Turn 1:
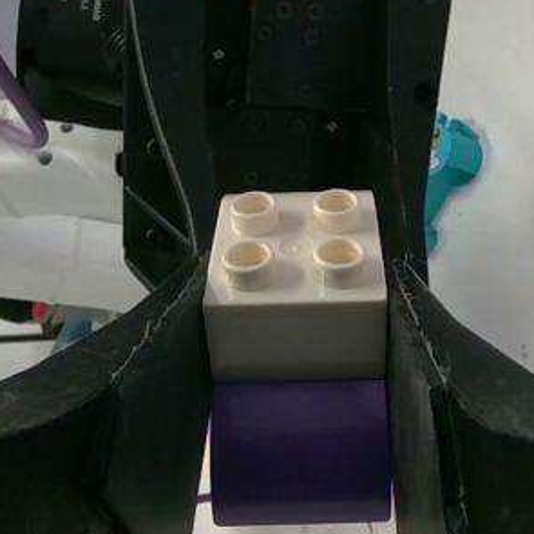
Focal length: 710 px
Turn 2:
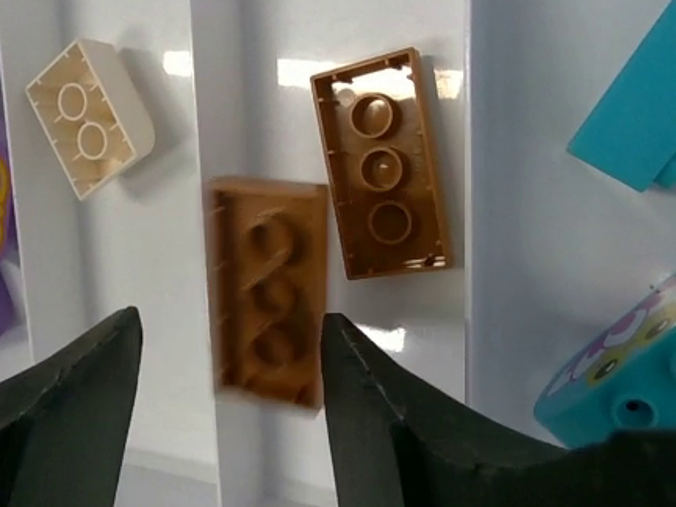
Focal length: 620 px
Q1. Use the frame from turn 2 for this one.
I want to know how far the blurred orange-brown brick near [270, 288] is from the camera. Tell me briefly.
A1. 17.8 cm, roughly.

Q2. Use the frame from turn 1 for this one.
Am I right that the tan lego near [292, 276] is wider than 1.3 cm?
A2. yes

